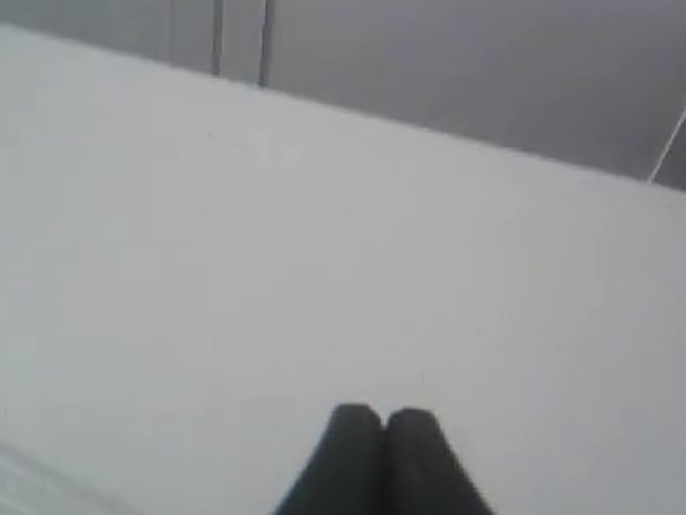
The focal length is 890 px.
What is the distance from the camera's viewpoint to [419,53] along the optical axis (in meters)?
0.99

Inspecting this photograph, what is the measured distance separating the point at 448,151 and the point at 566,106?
380 mm

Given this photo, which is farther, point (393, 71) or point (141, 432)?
point (393, 71)

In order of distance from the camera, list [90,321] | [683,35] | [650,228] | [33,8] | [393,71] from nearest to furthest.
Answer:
[90,321]
[650,228]
[683,35]
[393,71]
[33,8]

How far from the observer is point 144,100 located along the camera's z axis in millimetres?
672

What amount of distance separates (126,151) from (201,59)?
0.47 m

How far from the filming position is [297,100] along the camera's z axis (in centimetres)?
69.8

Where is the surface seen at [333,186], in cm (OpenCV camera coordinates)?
(-0.6, -5.0, 63.4)

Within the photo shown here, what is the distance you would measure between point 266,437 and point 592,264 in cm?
26.4

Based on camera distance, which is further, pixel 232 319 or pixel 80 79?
pixel 80 79

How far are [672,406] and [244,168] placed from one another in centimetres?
32.3

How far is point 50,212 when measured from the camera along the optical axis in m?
0.58

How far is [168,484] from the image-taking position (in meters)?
0.46

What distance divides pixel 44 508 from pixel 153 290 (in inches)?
5.86

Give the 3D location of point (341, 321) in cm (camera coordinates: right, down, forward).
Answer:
(-0.1, 3.9, 54.7)

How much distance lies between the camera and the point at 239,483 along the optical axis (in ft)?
1.52

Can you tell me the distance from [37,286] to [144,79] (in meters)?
0.22

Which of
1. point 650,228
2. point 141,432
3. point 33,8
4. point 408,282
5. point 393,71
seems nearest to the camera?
point 141,432

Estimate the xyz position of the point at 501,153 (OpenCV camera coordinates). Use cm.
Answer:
(12.2, -8.0, 68.6)

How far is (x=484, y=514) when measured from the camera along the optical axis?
8.8cm

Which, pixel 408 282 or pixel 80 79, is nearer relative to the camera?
pixel 408 282

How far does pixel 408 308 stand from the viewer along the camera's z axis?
56.1cm

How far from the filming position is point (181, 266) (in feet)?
1.84
